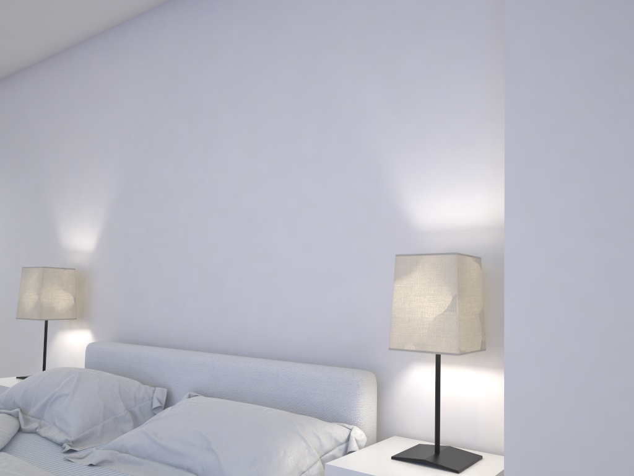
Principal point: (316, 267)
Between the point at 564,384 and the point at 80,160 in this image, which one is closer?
the point at 564,384

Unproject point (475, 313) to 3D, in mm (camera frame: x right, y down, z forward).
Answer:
(451, 130, 1557)

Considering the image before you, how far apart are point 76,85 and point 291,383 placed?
2.34 meters

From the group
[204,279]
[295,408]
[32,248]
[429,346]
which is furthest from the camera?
[32,248]

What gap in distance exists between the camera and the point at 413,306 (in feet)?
5.02

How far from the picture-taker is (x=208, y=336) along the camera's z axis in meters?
2.40

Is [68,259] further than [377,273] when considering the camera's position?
Yes

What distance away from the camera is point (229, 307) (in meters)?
2.34

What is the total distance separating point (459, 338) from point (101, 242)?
2160 mm

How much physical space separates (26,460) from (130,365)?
0.69 meters

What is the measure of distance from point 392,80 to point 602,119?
84cm

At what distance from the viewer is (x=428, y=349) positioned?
1.49m

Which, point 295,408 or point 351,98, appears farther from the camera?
point 351,98

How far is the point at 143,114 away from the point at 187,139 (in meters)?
0.39

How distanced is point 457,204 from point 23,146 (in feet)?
9.80

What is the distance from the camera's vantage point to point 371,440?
1781 mm

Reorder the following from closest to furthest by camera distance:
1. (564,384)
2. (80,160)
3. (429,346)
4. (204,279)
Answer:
(564,384) → (429,346) → (204,279) → (80,160)

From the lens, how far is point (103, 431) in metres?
2.07

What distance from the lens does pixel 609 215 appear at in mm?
1226

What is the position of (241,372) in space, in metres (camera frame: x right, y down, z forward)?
(-0.28, 0.39, 2.04)

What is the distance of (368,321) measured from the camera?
1926mm

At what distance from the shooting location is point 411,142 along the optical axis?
187cm

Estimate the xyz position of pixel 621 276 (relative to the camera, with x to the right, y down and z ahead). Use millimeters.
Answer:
(670, 19, 1205)
